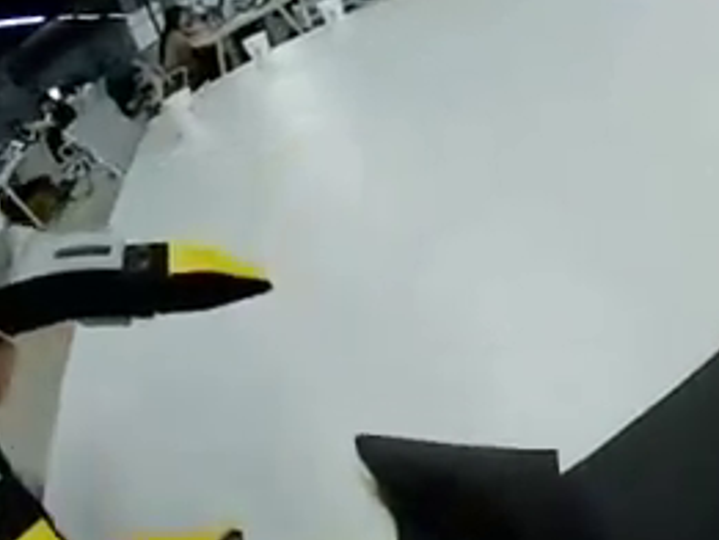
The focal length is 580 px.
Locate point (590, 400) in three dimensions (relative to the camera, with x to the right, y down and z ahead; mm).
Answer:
(100, 58, 235)

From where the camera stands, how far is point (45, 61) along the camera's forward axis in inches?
210.96

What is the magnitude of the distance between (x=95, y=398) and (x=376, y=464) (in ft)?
0.98

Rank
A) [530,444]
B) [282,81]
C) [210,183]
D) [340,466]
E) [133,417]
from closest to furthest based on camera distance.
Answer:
[530,444], [340,466], [133,417], [210,183], [282,81]

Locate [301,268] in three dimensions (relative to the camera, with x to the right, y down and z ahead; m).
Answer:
(-0.045, -0.001, 0.447)

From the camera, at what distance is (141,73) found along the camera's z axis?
569.0 cm

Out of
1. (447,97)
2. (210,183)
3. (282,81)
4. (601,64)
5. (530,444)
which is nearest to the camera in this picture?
(530,444)

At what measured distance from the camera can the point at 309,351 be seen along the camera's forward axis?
0.36 m

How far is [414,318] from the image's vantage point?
33.7 cm

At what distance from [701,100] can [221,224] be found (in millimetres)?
475

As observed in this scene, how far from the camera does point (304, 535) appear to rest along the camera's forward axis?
0.807ft

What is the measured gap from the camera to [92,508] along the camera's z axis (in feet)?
1.07

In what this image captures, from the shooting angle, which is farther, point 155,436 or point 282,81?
point 282,81

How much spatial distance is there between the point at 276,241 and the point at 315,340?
0.16m

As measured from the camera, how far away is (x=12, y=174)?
450.0cm

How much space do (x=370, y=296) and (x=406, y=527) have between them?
0.18 metres

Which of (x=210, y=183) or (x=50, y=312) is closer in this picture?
(x=50, y=312)

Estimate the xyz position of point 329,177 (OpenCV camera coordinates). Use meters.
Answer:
(-0.032, -0.091, 0.576)

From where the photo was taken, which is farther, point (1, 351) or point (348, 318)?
point (348, 318)

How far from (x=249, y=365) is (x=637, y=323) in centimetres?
24.0

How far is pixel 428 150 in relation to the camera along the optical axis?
0.53 metres

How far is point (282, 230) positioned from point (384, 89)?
0.34 meters

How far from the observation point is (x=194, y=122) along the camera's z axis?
1187 millimetres
